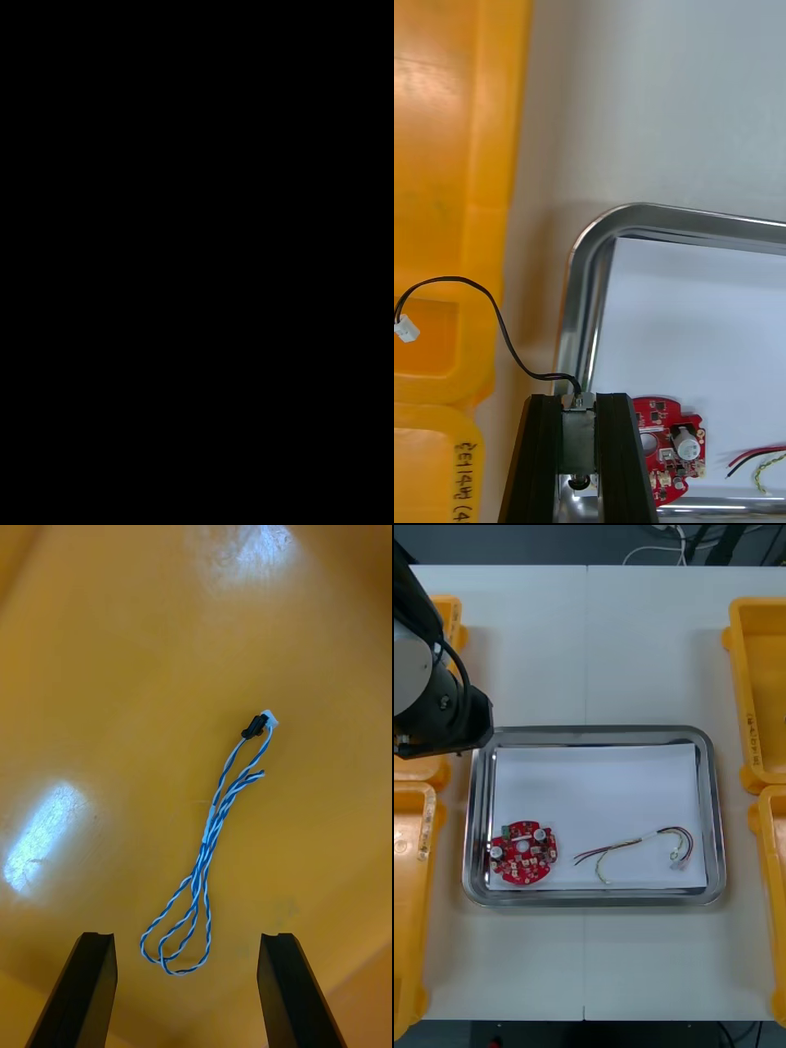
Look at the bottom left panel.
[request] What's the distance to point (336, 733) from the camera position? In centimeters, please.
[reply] 15.5 centimeters
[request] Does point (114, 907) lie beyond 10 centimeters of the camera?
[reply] Yes
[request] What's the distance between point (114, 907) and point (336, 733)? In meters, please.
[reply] 0.150 meters
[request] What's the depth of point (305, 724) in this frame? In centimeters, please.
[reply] 15.4 centimeters
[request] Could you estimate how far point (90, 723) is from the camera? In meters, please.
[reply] 0.154 meters
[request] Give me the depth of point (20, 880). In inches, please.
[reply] 7.1 inches
